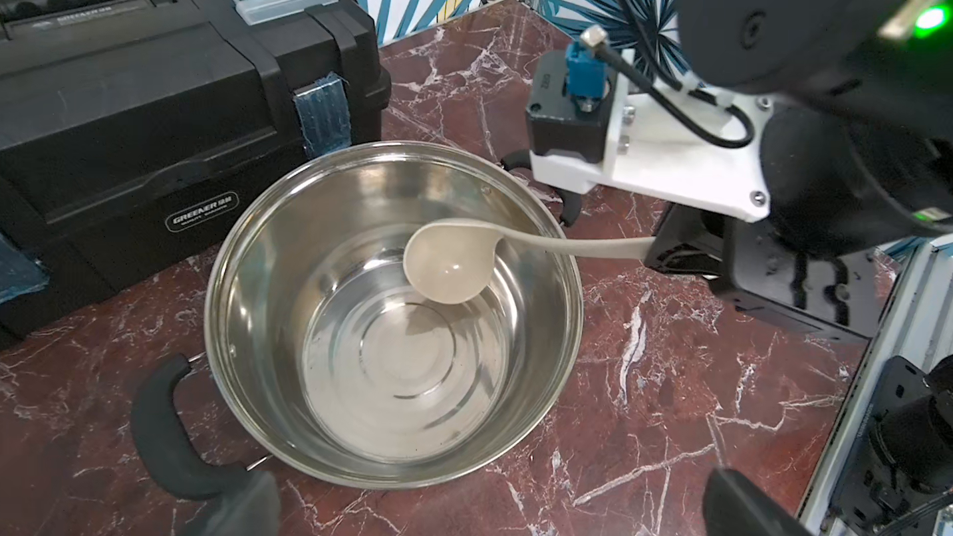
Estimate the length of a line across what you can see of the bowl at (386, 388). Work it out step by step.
True size: about 25.4 cm
Opposite edges: (205, 315), (582, 315)
Apparent size = 582 - 205 = 377 px
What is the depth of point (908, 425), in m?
0.391
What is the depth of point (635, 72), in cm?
13.8
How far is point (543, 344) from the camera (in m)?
0.357
